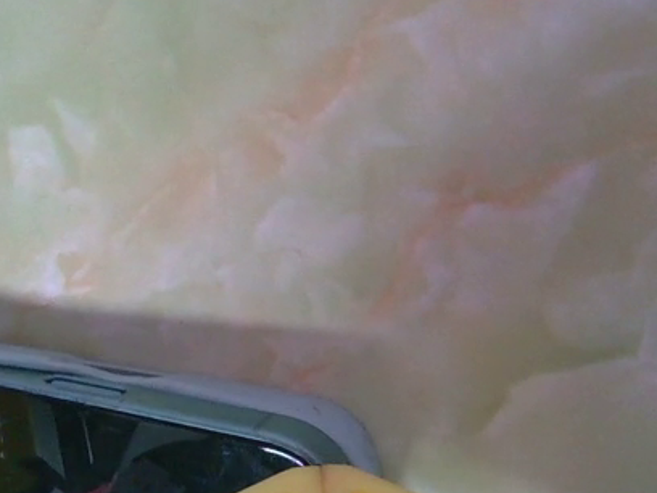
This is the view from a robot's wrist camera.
The direct distance between the surface at (x=232, y=318) and the surface at (x=139, y=105) works out to 0.045 m.
Relative to the camera, the surface at (x=42, y=390) sits at a depth of 0.118 m.
From the lens, the surface at (x=289, y=327) is about 0.113 m away.
